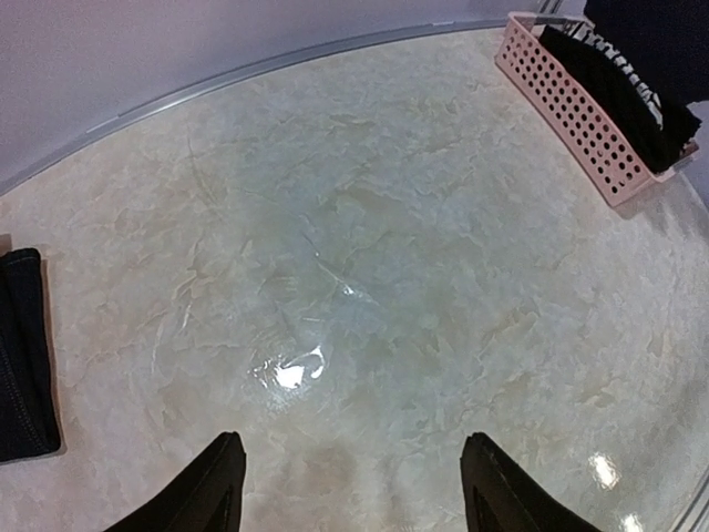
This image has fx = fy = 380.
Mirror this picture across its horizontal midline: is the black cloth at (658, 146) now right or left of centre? right
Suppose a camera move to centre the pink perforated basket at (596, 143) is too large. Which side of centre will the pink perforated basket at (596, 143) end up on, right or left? left
